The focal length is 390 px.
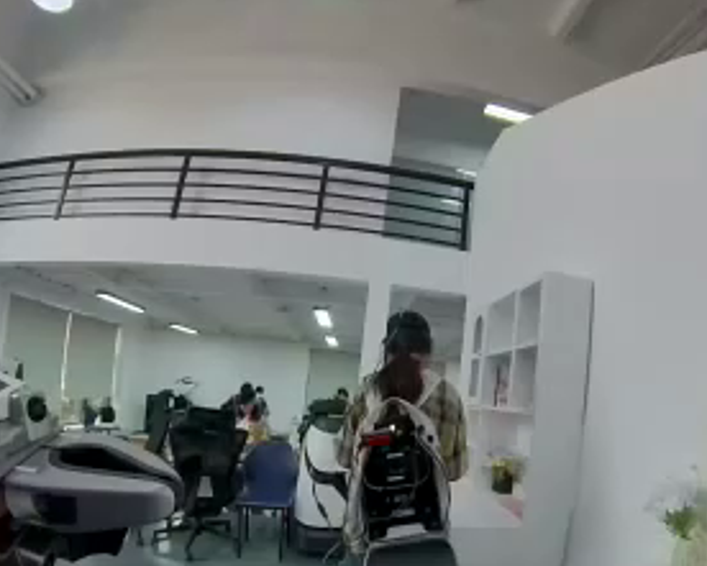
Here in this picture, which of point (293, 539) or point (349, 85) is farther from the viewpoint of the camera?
point (349, 85)

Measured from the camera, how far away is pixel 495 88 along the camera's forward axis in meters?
4.225

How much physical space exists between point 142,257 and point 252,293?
1.249 meters

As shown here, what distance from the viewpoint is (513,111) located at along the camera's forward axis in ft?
14.435

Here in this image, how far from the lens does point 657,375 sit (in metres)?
1.004

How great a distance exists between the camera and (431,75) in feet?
14.348

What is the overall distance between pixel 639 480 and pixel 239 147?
466.9 cm

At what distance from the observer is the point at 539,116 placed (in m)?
2.538

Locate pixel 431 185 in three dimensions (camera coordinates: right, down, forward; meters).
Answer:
(0.796, -1.044, 4.111)

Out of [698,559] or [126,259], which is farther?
[126,259]

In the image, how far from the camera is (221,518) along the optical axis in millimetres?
2614

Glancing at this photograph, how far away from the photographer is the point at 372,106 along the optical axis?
4.504 metres

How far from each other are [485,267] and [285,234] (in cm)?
196.4

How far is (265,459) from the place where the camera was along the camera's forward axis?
2.761 meters

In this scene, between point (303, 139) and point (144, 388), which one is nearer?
point (303, 139)

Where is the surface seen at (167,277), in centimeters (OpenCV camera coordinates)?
(-210.2, -12.3, 435.7)

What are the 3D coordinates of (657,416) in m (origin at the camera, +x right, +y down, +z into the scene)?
(0.969, 0.377, 0.953)

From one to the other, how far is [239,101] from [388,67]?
1730mm

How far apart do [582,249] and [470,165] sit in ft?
10.321

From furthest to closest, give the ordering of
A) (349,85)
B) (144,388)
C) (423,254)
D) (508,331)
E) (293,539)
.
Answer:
(144,388), (349,85), (423,254), (293,539), (508,331)

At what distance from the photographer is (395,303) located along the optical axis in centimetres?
395.3

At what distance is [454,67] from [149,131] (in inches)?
141.08

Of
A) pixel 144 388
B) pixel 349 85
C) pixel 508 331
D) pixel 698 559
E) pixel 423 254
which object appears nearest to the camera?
pixel 698 559
